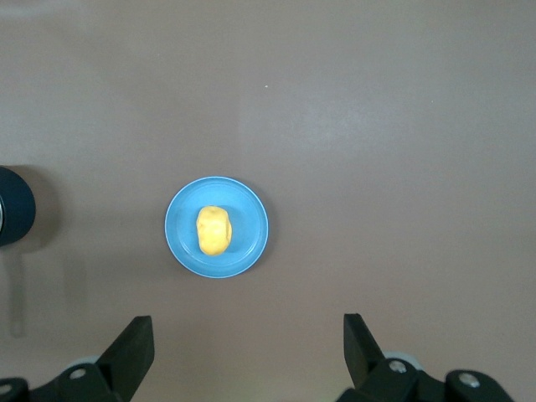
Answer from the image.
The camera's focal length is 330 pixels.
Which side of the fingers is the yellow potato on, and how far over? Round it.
3 inches left
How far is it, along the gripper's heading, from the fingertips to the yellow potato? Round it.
17 inches
